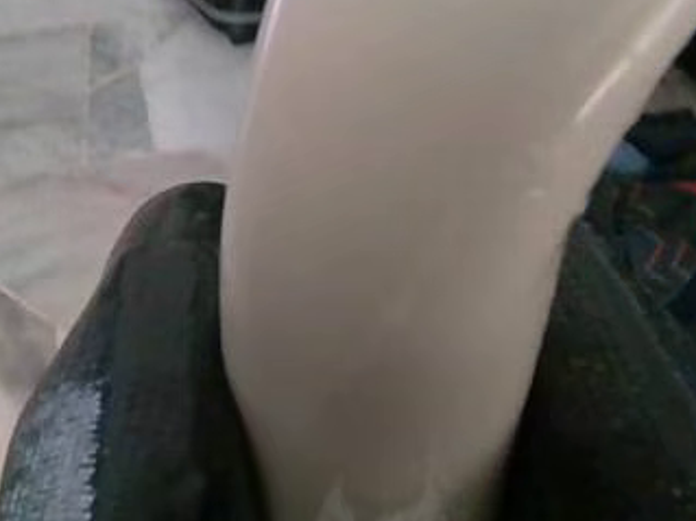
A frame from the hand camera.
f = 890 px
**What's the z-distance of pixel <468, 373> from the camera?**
~2.3 in

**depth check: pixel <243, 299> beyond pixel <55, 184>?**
no

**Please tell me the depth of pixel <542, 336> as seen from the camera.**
~2.5 in

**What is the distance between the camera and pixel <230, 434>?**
~2.2 in

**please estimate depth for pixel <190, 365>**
~2.4 in

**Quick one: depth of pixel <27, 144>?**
~41.2 in

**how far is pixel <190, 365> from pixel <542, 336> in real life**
~1.0 in

